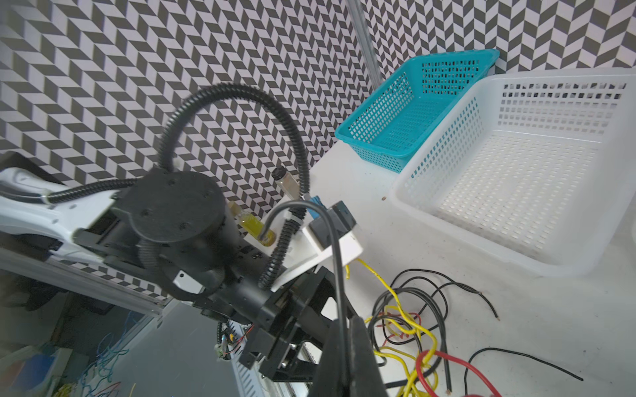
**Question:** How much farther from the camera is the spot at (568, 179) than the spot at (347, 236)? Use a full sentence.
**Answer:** Subtracting the depth of the spot at (347, 236) from that of the spot at (568, 179) gives 20 centimetres.

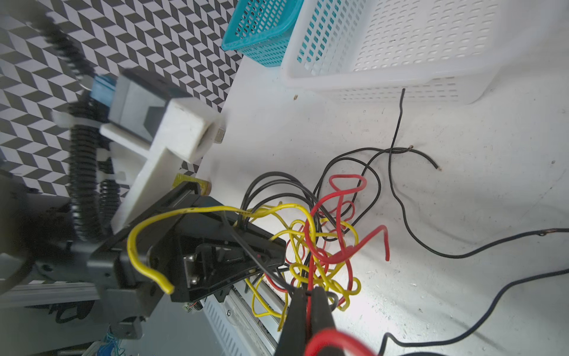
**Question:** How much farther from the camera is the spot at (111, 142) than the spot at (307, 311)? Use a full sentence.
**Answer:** Subtracting the depth of the spot at (307, 311) from that of the spot at (111, 142) gives 5 centimetres.

